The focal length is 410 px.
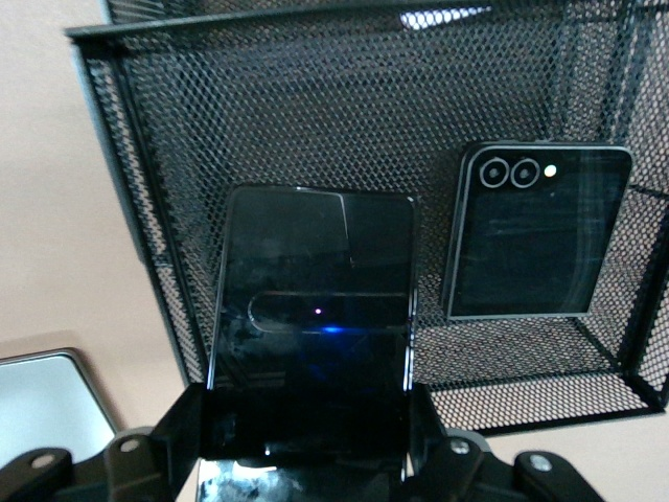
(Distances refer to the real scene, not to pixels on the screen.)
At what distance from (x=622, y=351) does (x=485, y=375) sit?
0.264ft

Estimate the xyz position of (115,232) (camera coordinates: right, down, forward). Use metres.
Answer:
(-0.172, -0.015, 0.311)

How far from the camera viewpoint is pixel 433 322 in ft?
0.84

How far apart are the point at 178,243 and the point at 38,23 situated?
188 mm

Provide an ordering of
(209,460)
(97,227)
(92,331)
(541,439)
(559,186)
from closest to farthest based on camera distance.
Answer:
(209,460)
(559,186)
(97,227)
(92,331)
(541,439)

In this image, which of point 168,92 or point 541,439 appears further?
point 541,439

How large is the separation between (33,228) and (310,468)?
29.2 centimetres

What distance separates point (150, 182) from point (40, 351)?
0.29 metres

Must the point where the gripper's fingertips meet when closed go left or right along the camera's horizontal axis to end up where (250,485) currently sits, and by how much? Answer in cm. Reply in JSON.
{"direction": "left", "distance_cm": 1.9}

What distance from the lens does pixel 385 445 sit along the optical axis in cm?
14.0

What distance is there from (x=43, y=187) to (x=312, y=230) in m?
0.25

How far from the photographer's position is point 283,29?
0.14 metres

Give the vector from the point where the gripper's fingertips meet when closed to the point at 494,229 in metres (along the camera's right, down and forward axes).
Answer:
(0.080, -0.070, 0.014)

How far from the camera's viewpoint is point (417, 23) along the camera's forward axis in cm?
14.6

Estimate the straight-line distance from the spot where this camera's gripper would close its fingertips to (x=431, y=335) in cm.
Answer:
12.2

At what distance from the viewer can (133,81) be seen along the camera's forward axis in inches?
5.89

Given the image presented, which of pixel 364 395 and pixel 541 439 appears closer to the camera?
pixel 364 395

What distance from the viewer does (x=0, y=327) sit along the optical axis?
0.34 metres

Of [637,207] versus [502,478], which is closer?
[502,478]

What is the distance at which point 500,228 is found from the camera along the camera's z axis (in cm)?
17.7

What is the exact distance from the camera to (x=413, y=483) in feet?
0.29

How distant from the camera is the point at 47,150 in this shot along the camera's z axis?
0.28 meters

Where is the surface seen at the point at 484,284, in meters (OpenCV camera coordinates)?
(0.069, 0.015, 0.189)

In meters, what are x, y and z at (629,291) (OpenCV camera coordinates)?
(0.164, 0.022, 0.224)

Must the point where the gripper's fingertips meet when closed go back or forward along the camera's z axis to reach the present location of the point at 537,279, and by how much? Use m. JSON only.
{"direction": "forward", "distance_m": 0.025}

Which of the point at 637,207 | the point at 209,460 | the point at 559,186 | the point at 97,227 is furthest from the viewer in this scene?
the point at 97,227

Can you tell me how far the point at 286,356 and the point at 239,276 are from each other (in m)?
0.03
